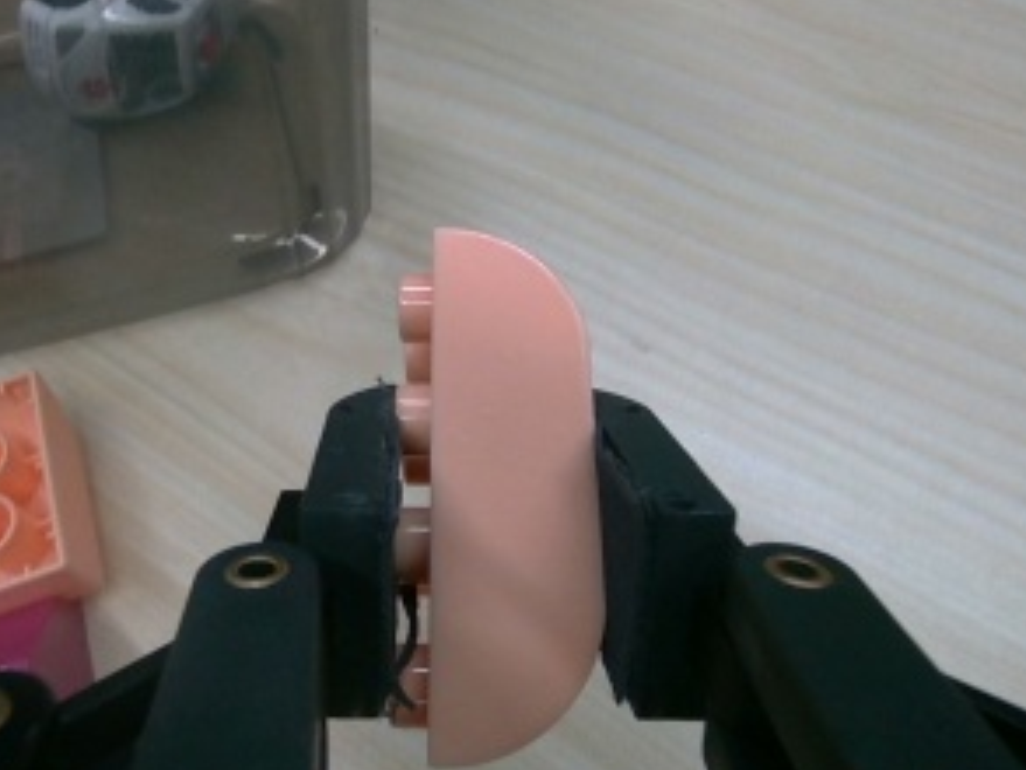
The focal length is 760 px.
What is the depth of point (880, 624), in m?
0.062
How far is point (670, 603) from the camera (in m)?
0.075
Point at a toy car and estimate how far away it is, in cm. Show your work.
Position in the image: (120, 36)
Edges: (22, 49), (222, 49)
Apparent span = 222 - 22 = 200 px
Actual span ≈ 5.2 cm
Depth = focal length · actual span / apparent span = 760 · 5.2 / 200 = 19.8 cm
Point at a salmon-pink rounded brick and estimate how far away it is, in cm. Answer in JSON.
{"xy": [509, 488], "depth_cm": 9.3}
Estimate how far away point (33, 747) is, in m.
0.054
